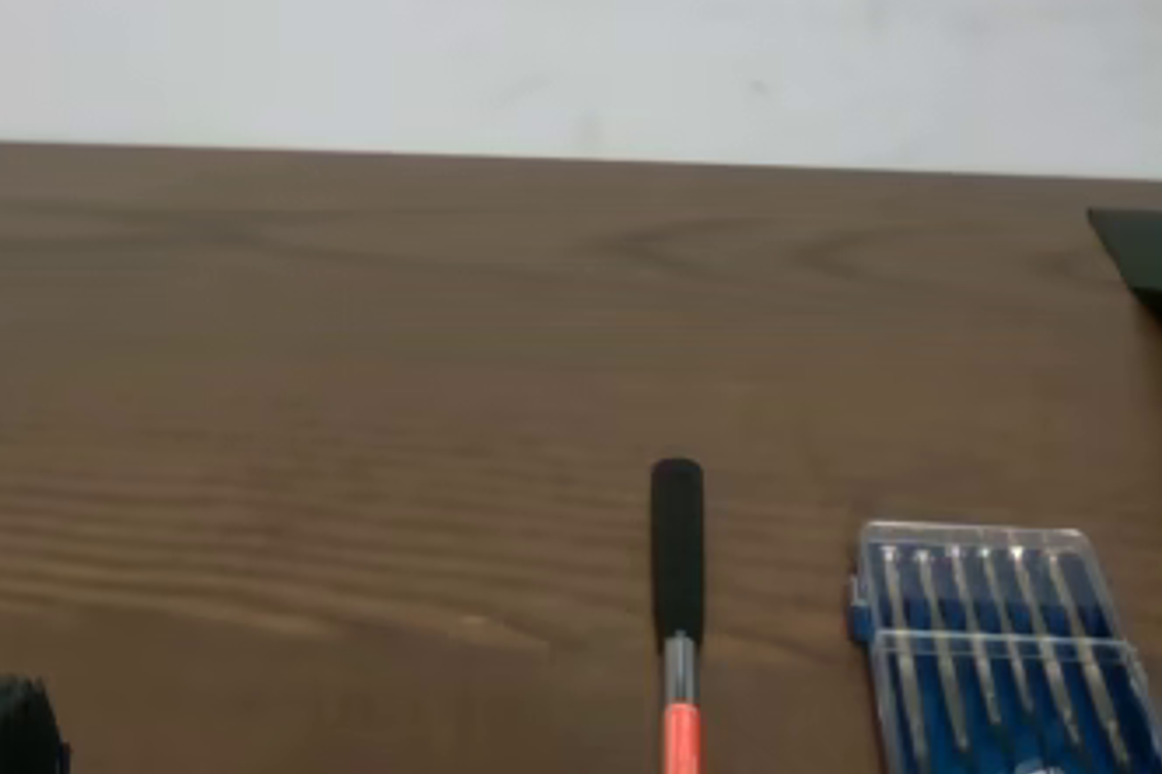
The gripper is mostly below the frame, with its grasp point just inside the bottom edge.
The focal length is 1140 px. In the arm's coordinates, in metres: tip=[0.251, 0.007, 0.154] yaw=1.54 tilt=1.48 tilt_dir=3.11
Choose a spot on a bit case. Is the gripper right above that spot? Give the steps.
Bit case: pixel (1023, 747)
Going straight down, the gripper lands: below the image
Gap right in the image ~ 0.103 m
Gap up in the image ~ 0.127 m
Image right, in the arm's axes = (cos(yaw), sin(yaw)) = (cos(1.54), sin(1.54)) = (0.031, 1.000)
Image up, in the arm's axes = (-sin(yaw), cos(yaw)) = (-1.000, 0.031)
Move = gap right * image right + gap up * image up = 0.103 * (0.031, 1.000) + 0.127 * (-1.000, 0.031) = (-0.124, 0.107) m
Target = tip + move = (0.251, 0.007) + (-0.124, 0.107) = (0.127, 0.114) m
Length of the move = sqrt((-0.124)**2 + 0.107**2) = 0.164 m
Lined up (within 0.02 m)? 0.164 >= 0.02, so no
